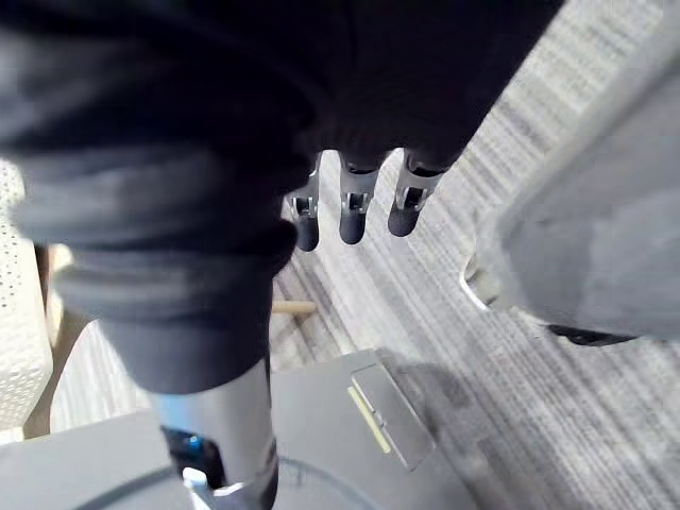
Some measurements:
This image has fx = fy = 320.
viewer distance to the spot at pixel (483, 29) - 0.059 m
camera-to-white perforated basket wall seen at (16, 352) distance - 0.324 m
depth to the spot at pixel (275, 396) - 0.362 m
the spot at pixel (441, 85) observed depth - 0.070 m
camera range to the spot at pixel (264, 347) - 0.068 m
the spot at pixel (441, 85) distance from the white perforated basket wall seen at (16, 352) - 0.450 m
